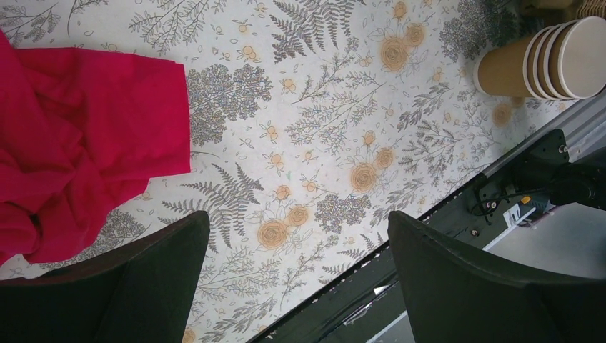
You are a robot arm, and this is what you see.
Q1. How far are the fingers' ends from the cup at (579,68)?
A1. 39.4 centimetres

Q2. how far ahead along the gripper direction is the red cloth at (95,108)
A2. 16.1 centimetres

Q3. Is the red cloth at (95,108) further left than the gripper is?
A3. yes

